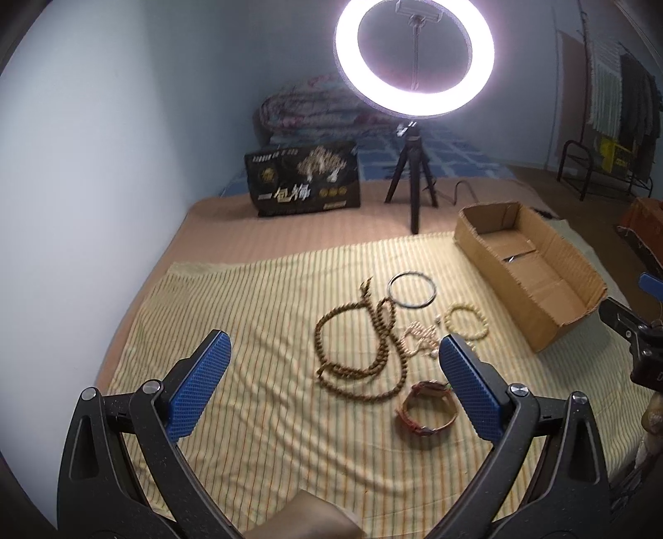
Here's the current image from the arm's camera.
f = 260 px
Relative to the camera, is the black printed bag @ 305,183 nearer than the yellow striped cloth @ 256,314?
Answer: no
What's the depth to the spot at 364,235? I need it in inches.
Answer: Its depth is about 18.3in.
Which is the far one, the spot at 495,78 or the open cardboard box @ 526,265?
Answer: The spot at 495,78 sits farther back.
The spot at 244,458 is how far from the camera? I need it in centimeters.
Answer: Somewhere near 19.7cm.
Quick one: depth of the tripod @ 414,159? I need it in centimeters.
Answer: I'd estimate 41.8cm.
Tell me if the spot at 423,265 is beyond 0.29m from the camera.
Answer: yes
